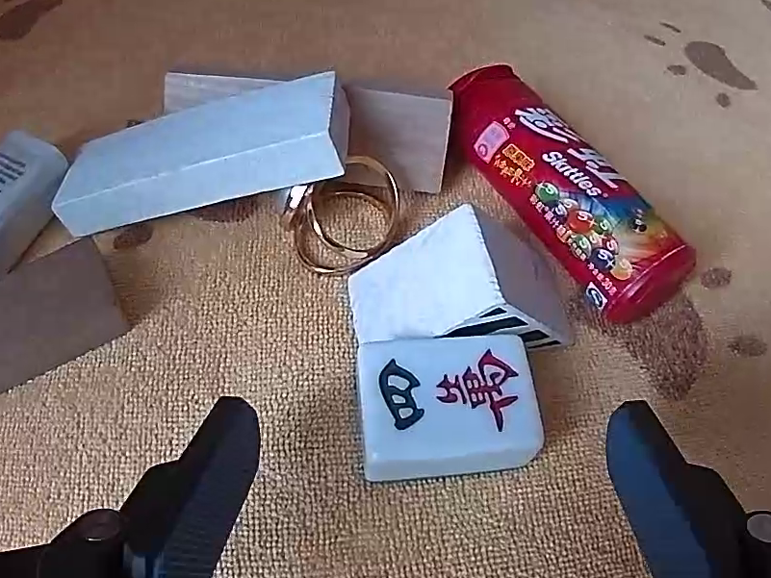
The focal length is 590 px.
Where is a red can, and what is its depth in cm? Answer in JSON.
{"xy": [612, 242], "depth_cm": 15.0}
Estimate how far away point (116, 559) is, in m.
0.066
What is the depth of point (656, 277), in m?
0.147
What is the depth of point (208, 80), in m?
0.165
